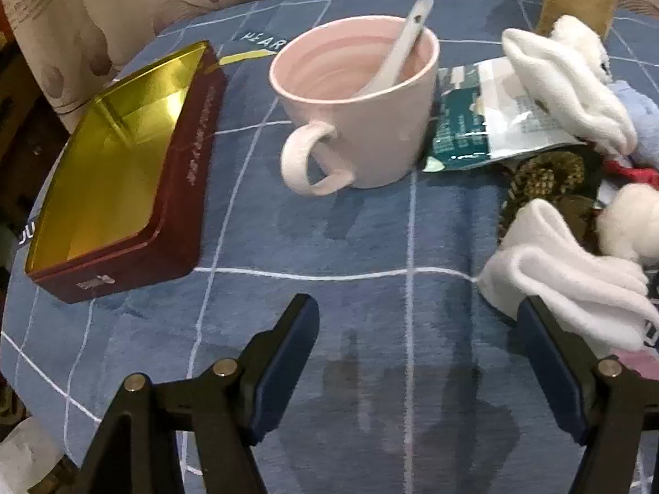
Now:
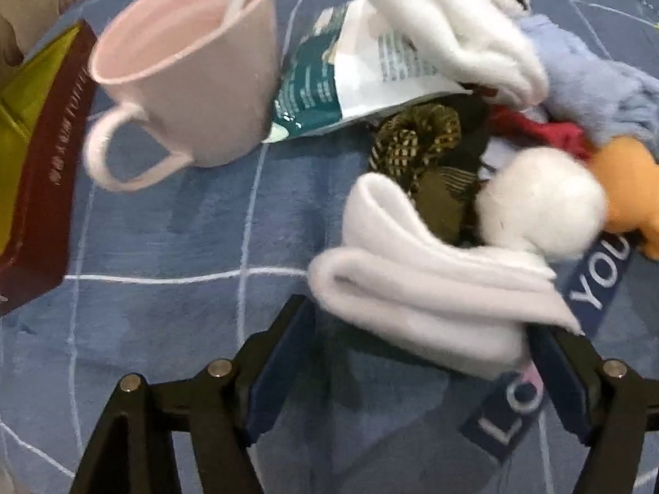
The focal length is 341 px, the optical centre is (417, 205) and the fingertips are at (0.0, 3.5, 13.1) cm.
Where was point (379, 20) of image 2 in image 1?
[513, 84]
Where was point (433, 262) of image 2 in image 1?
[580, 264]
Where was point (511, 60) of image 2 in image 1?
[616, 122]
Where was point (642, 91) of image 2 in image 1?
out of view
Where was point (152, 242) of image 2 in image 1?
[306, 244]
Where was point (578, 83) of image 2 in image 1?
[655, 137]
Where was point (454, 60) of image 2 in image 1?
[582, 121]
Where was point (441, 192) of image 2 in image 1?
[573, 215]
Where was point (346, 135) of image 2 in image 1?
[484, 172]
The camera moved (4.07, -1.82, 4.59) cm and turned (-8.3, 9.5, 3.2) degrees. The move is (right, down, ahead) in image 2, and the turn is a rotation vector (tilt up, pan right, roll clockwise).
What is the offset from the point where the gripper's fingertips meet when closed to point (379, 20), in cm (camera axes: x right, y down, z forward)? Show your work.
In image 1: (513, 84)
Lens distortion: too large to triangulate
Depth ≈ 14.6 cm
Right of the camera ≈ -1.8 cm
Down from the camera ≈ -8.9 cm
From the fingertips = (right, down, depth) − fingertips = (-1.8, -8.9, 14.6) − (0.0, 3.5, 13.1) = (-1.8, -12.4, 1.5) cm
Would closing now pinch that exact spot? no
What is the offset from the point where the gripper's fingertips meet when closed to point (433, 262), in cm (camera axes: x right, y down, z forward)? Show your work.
In image 1: (580, 264)
Lens distortion: too large to triangulate
Depth ≈ 9.1 cm
Right of the camera = (x − centre x) × depth ÷ focal length = (433 − 417) × 9.1 ÷ 341 = 0.4 cm
Down from the camera = (y − centre y) × depth ÷ focal length = (262 − 205) × 9.1 ÷ 341 = 1.5 cm
From the fingertips = (right, down, depth) − fingertips = (0.4, 1.5, 9.1) − (0.0, 3.5, 13.1) = (0.4, -2.0, -4.0) cm
Would closing now pinch that exact spot? no
